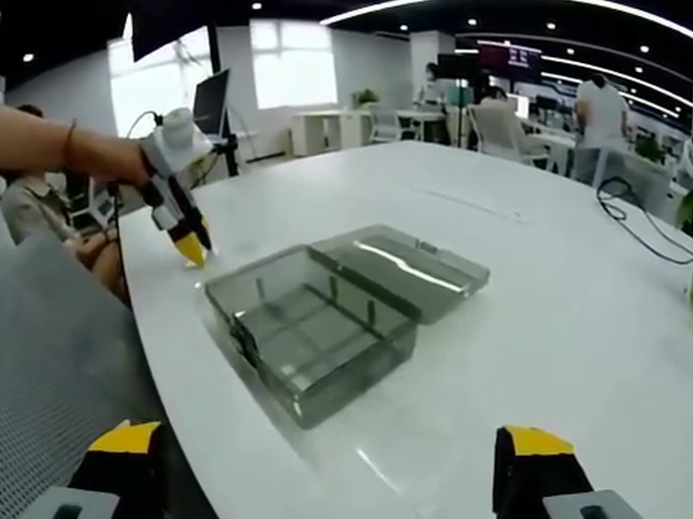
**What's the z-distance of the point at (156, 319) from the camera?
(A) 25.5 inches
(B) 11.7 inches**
B

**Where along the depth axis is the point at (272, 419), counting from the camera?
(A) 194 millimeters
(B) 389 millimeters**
A

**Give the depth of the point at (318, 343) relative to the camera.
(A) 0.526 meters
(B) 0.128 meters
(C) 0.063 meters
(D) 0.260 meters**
D

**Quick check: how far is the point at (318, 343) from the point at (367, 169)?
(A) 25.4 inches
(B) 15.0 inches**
A

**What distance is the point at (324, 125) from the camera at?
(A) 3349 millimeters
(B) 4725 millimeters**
B

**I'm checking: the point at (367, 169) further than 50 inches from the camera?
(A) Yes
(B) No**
B

